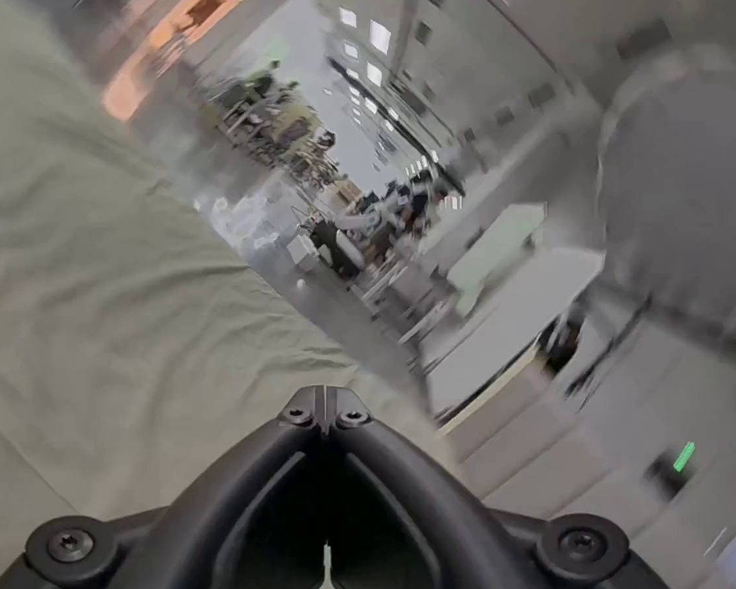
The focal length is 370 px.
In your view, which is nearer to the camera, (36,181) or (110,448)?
(110,448)

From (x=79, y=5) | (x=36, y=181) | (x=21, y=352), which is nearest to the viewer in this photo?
(x=21, y=352)

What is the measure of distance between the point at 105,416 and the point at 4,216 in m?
0.30

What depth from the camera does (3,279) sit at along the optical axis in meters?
0.28

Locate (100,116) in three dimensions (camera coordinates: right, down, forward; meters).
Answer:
(-0.769, -0.487, 0.792)

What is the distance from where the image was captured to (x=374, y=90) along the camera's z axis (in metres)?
5.69

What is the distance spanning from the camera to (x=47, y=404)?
0.27 meters

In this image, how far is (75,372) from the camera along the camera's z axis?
32.5 centimetres

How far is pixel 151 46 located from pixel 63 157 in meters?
5.31

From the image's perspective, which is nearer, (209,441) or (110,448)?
(110,448)

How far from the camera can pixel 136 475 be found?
314 millimetres

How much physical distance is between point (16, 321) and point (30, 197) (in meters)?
0.24

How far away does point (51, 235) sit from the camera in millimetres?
399

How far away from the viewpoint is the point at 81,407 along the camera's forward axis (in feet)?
1.00

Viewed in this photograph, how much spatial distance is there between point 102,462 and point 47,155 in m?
0.56

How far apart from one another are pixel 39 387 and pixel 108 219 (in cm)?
39.9

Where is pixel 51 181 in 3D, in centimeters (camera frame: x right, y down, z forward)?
(-53.1, -16.9, 45.1)

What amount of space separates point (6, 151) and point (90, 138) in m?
0.36

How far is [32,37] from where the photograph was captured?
22.89 inches

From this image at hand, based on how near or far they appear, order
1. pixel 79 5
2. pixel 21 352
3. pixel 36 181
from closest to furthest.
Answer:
pixel 21 352
pixel 36 181
pixel 79 5

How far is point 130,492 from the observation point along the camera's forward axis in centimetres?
29.2

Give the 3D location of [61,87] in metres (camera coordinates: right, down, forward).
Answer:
(-0.815, -0.520, 0.648)

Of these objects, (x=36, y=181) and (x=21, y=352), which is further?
(x=36, y=181)
